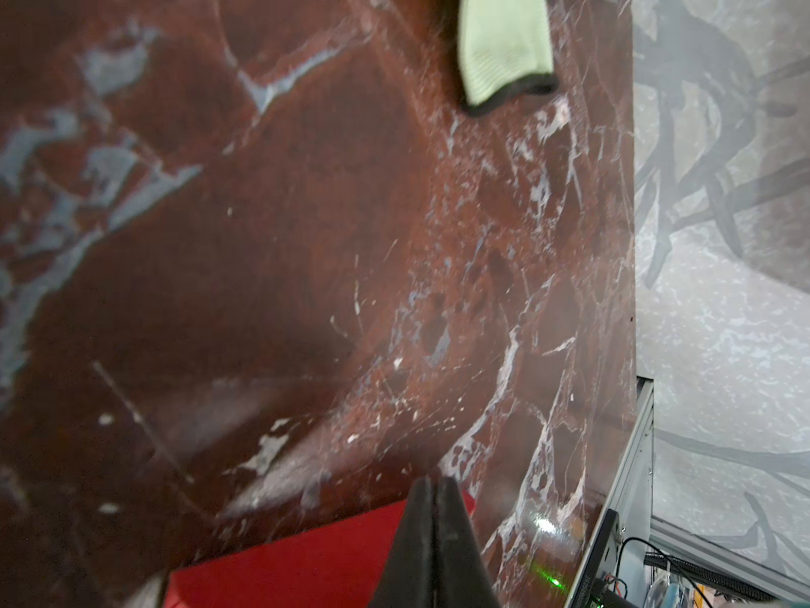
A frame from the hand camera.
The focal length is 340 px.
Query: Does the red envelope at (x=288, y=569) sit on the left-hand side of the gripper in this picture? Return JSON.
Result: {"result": true}
